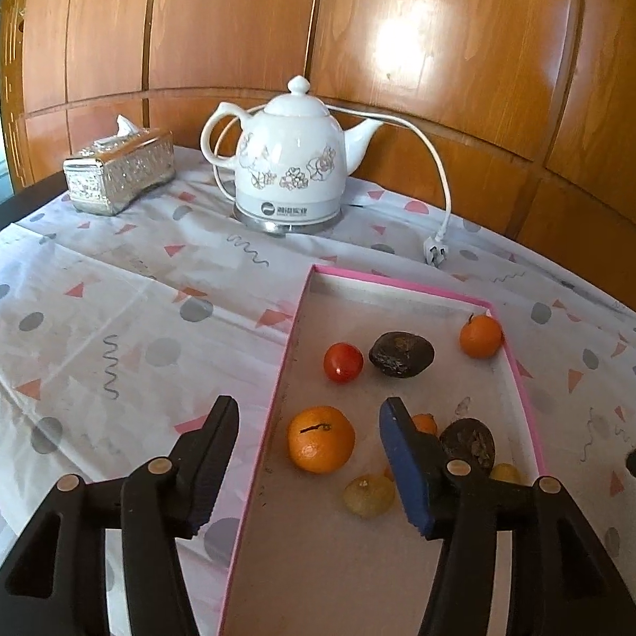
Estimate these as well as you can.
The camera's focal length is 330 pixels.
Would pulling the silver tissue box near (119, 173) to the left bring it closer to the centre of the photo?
No
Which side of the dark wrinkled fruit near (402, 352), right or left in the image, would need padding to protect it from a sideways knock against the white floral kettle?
Left
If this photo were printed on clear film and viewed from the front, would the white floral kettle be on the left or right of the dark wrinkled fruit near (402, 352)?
Left
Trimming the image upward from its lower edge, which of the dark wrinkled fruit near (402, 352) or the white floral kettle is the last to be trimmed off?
The white floral kettle
